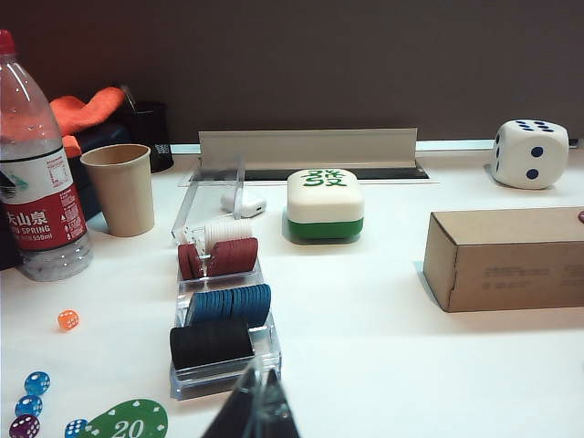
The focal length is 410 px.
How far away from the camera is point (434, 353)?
1.047ft

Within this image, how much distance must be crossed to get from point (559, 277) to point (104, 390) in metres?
0.368

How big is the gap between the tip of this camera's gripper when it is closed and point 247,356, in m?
0.202

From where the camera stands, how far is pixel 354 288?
39.3 cm

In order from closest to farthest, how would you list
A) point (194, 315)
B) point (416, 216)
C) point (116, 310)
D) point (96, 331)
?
point (194, 315), point (96, 331), point (116, 310), point (416, 216)

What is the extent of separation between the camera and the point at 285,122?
0.726 m

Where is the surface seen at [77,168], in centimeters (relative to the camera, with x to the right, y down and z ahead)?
(-26.3, -6.1, 49.3)

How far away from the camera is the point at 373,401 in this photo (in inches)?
11.05

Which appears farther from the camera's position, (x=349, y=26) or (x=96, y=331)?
(x=349, y=26)

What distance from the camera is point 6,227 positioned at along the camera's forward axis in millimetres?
417

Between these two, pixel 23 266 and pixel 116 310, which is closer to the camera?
pixel 116 310

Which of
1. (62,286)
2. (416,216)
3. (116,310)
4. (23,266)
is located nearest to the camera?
(116,310)

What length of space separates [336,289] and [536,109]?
1.808 feet

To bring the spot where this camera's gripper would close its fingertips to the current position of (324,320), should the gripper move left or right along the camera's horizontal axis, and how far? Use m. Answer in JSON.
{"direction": "right", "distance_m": 0.030}

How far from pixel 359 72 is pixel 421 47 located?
0.339 ft

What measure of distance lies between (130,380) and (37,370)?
0.075 metres

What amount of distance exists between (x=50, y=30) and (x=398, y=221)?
615 mm

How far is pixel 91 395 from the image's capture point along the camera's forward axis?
29.1cm

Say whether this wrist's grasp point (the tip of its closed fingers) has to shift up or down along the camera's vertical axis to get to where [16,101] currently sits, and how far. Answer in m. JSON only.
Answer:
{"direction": "up", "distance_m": 0.137}

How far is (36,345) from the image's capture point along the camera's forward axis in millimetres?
335

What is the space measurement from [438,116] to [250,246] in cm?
48.0

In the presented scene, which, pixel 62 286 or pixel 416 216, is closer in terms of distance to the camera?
pixel 62 286

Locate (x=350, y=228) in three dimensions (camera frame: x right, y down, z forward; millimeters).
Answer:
(56, 9, 456)

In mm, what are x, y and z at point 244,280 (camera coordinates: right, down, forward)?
(-53, 57, 393)

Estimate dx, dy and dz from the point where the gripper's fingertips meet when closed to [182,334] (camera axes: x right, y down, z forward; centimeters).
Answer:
(-7.2, 4.1, 19.0)

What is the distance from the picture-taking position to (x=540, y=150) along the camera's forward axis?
566 millimetres

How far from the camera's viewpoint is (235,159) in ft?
2.323
